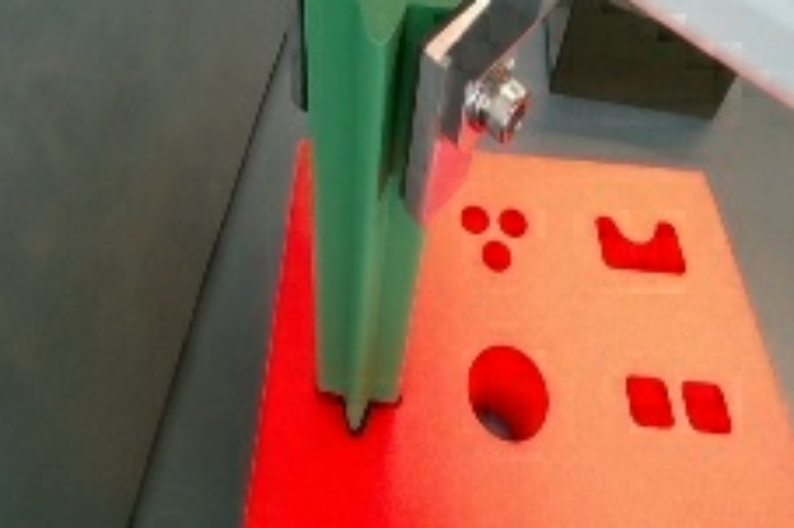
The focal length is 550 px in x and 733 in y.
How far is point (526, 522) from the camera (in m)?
0.215
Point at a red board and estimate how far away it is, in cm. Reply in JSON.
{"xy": [631, 491], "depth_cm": 22.1}
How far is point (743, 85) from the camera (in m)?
0.414
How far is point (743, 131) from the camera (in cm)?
39.1
